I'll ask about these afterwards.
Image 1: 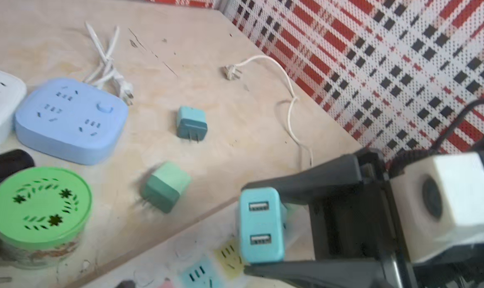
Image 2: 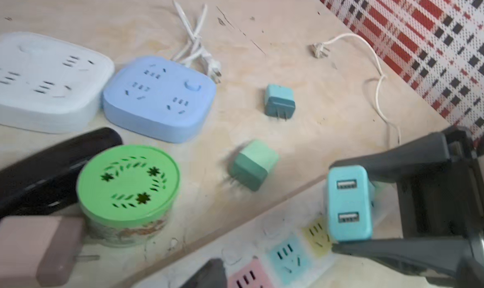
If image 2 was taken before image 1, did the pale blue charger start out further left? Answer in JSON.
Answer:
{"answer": "no"}
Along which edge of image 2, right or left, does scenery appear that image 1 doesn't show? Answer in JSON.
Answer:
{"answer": "left"}
